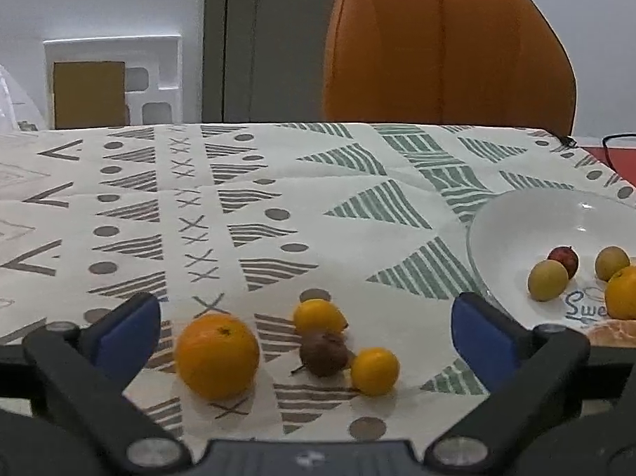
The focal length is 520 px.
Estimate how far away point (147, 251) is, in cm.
33.3
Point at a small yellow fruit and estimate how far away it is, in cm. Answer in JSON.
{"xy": [373, 367], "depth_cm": 24.2}
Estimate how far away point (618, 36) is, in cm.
105.2
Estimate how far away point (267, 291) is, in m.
0.30
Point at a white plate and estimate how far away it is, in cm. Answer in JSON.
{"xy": [521, 225], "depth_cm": 35.8}
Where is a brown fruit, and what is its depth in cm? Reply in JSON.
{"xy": [322, 351], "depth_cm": 25.1}
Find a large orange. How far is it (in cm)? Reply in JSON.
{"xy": [217, 348], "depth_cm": 22.9}
